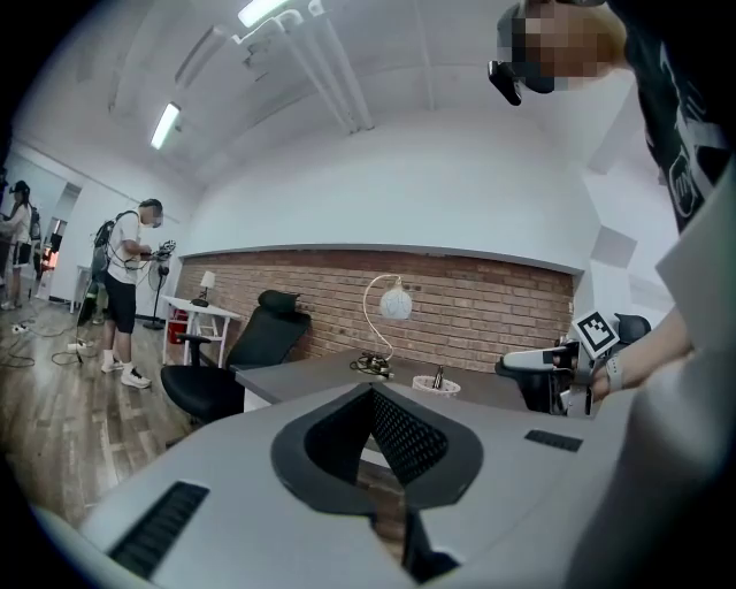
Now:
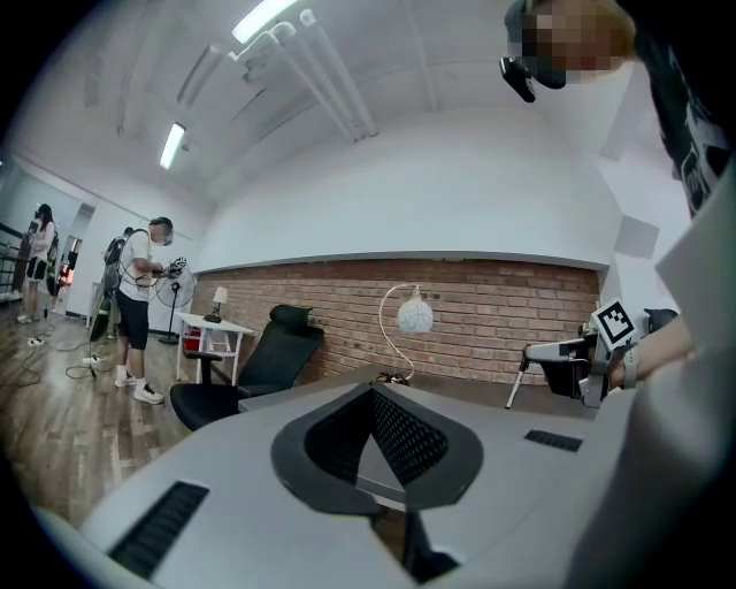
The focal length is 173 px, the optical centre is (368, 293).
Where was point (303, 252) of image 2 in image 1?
[292, 240]
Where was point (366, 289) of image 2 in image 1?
[352, 278]
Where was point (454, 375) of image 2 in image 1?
[431, 361]
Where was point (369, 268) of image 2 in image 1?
[356, 258]
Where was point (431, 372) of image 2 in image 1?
[410, 357]
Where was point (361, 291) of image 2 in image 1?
[348, 280]
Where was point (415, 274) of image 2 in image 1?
[399, 266]
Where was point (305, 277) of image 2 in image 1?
[293, 264]
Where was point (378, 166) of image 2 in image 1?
[372, 160]
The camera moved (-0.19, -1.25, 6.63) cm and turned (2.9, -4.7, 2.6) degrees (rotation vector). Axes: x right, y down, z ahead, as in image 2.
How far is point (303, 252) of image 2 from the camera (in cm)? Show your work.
In image 1: (292, 240)
Lens distortion: small
With the camera's turn undone = (292, 240) rotated by (-2.9, 4.7, -2.6) degrees = (307, 254)
Parallax in x = 307 - 303 = 4 px, too small to triangulate
Estimated depth ≈ 132.5 cm
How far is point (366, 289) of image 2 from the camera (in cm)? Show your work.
In image 1: (352, 278)
Lens distortion: small
With the camera's turn undone = (352, 278) rotated by (-2.9, 4.7, -2.6) degrees = (366, 287)
Parallax in y = 287 - 289 = -2 px, too small to triangulate
Estimated depth ≈ 117.8 cm
